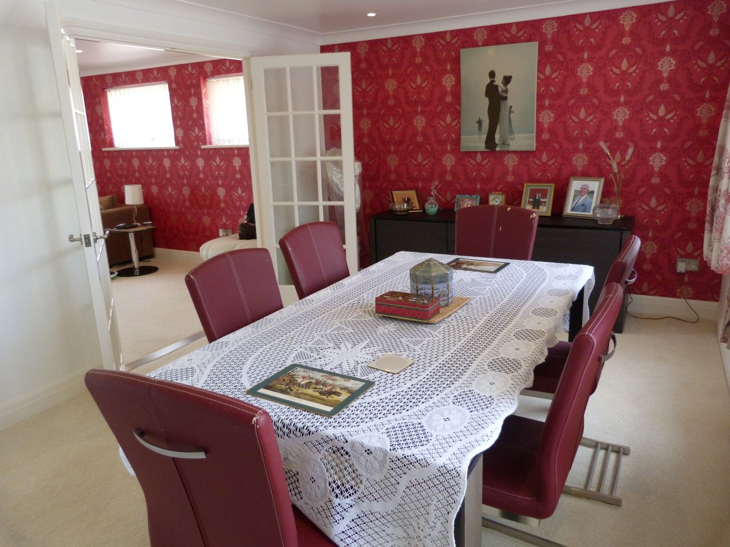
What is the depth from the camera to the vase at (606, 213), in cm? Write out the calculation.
Edges: (593, 213), (619, 213)
Physical span across the view ≈ 18.3 cm
Apparent span = 619 - 593 = 26 px
Focal length ≈ 530 px
Depth = focal length · physical span / apparent span = 530 · 18.3 / 26 = 373.0 cm
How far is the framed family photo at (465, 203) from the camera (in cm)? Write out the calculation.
Edges: (454, 202), (479, 203)
Physical span across the view ≈ 21.1 cm
Apparent span = √((479 - 454)² + (203 - 202)²) = 25 px
Depth = focal length · physical span / apparent span = 530 · 21.1 / 25 = 447.3 cm
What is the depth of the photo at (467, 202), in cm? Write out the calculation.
Edges: (454, 202), (479, 202)
Physical span across the view ≈ 21.0 cm
Apparent span = 479 - 454 = 25 px
Depth = focal length · physical span / apparent span = 530 · 21.0 / 25 = 445.2 cm
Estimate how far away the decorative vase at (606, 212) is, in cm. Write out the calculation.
Edges: (593, 213), (619, 213)
Physical span across the view ≈ 18.4 cm
Apparent span = 619 - 593 = 26 px
Depth = focal length · physical span / apparent span = 530 · 18.4 / 26 = 375.1 cm
